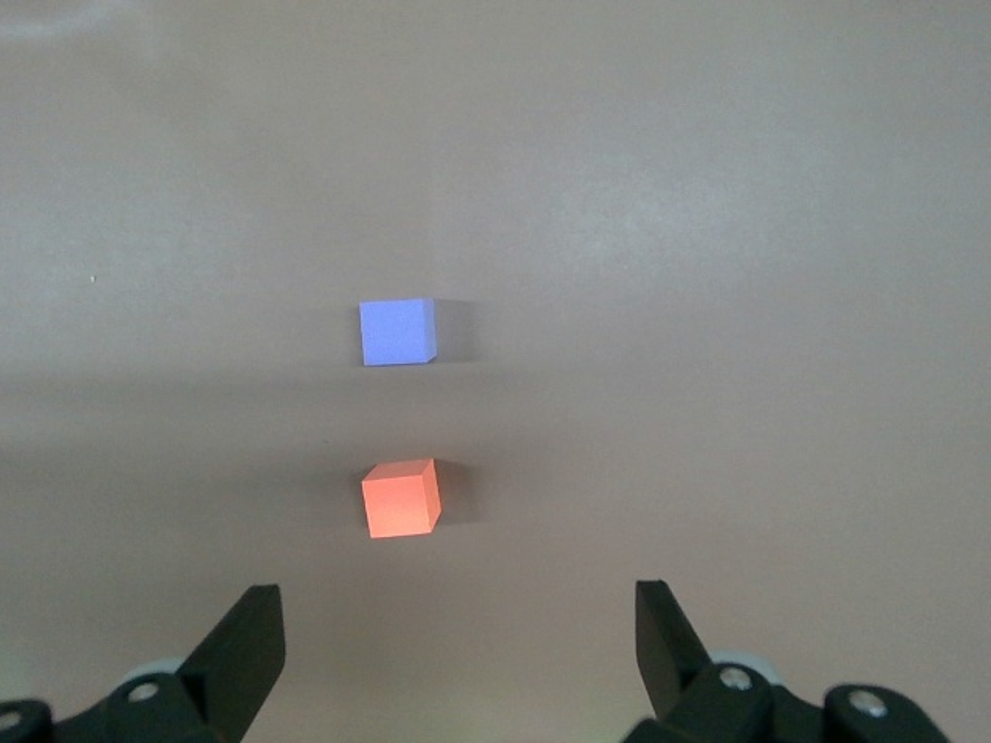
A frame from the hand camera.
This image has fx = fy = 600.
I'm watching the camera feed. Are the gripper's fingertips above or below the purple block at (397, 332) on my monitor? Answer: Below.
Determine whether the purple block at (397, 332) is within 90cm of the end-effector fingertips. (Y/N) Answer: Y.
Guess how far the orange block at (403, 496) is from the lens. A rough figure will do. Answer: ~59cm.
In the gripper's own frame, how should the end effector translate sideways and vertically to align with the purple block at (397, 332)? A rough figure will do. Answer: Left: 8cm; up: 5cm.
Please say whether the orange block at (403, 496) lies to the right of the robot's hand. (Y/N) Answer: N.
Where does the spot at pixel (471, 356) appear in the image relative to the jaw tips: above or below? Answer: Above.
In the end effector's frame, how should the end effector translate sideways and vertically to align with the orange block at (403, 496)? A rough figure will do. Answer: Left: 8cm; down: 11cm.
